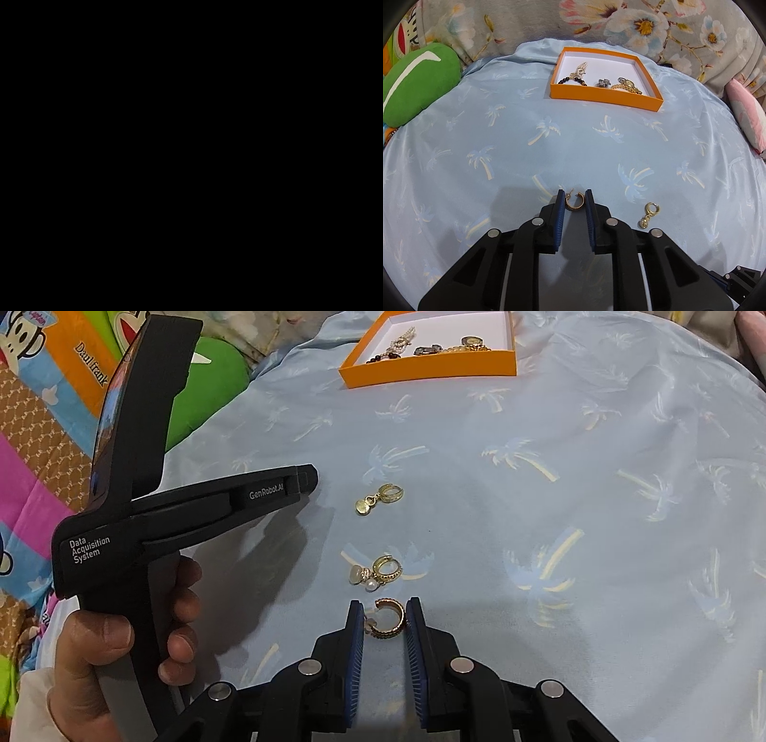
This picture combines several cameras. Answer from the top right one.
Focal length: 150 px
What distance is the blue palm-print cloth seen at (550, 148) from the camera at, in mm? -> 166 millimetres
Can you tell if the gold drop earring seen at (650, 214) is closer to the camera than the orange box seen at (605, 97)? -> yes
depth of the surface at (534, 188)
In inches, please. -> 5.2 inches
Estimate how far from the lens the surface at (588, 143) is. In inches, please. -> 6.9 inches
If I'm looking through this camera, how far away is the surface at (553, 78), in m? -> 0.234 metres
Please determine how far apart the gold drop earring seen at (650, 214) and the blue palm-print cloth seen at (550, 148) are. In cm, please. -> 12.7 centimetres
